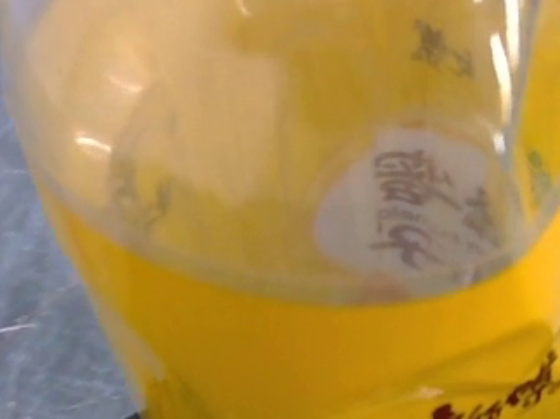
Query: Quick sanity check: point <73, 272> more than 30 inches out from the camera?
(a) Yes (b) No
Result: (b)
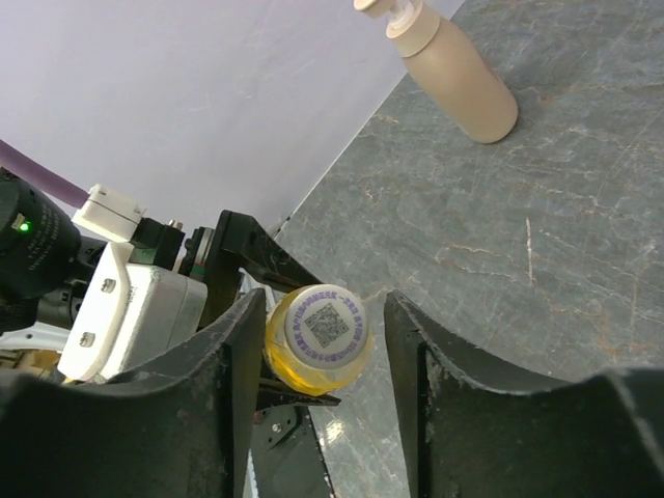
Query: Quick sanity check: point <17, 293> more than 10 inches out from the camera?
(a) Yes (b) No
Result: (b)
